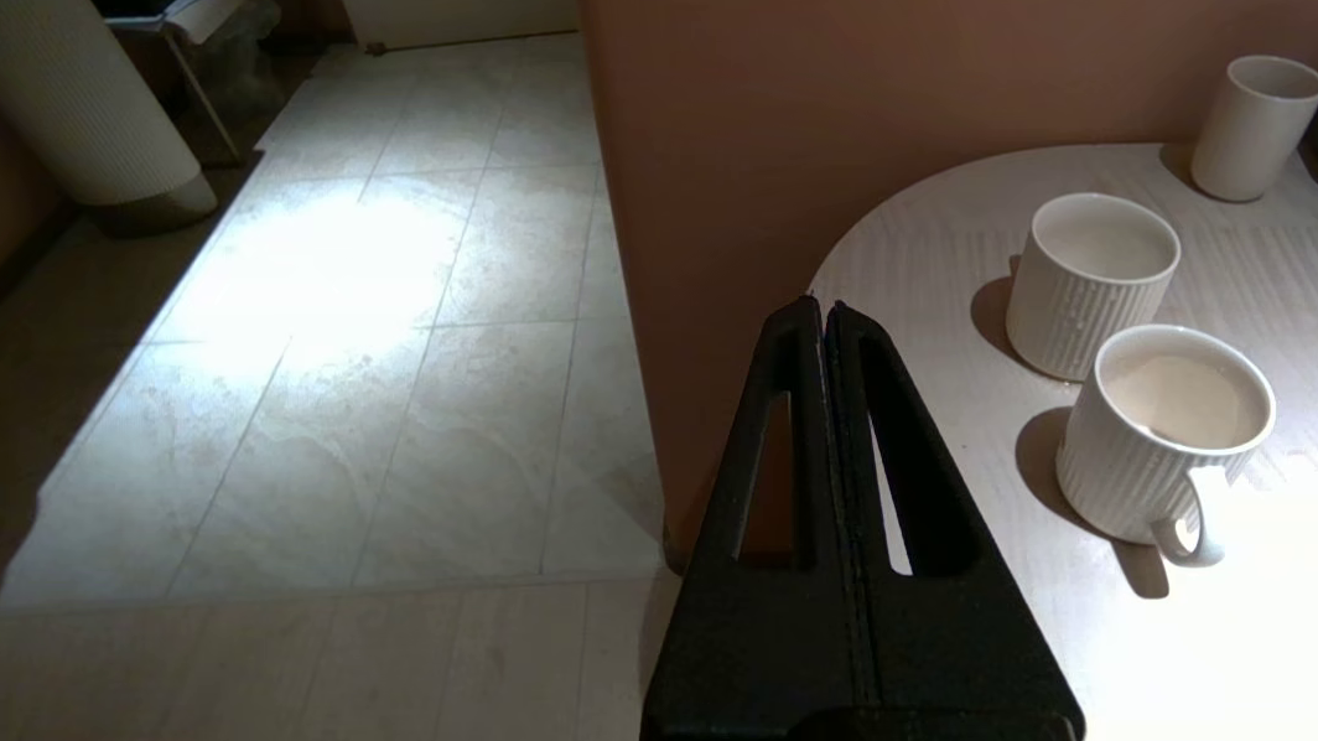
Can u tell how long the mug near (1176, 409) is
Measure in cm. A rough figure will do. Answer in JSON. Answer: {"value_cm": 12}
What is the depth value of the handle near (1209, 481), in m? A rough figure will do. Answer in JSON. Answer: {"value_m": 0.40}
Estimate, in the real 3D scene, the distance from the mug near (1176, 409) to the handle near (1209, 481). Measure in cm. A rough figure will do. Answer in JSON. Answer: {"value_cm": 9}
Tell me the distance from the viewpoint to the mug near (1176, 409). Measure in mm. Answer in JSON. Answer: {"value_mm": 478}
